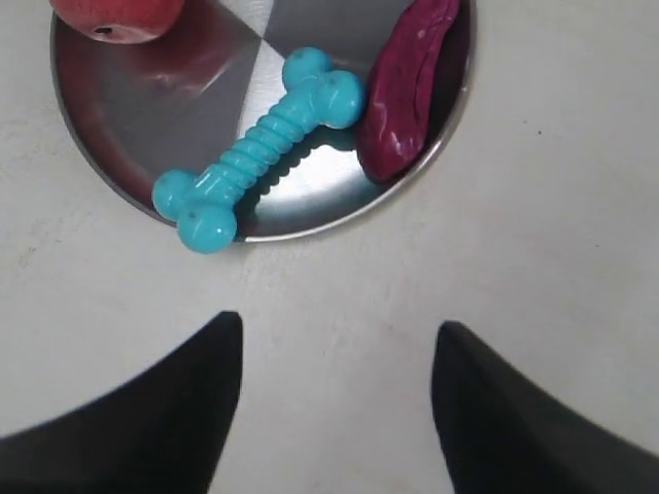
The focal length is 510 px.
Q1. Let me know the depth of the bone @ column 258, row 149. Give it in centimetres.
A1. 28.3 cm

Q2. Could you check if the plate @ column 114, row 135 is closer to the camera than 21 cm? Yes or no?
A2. No

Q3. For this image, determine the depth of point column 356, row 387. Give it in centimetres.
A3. 29.7 cm

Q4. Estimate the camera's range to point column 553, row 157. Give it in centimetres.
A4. 30.5 cm

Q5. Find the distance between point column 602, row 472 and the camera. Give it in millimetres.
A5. 62 mm

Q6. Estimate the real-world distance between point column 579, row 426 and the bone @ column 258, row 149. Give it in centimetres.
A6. 23.2 cm

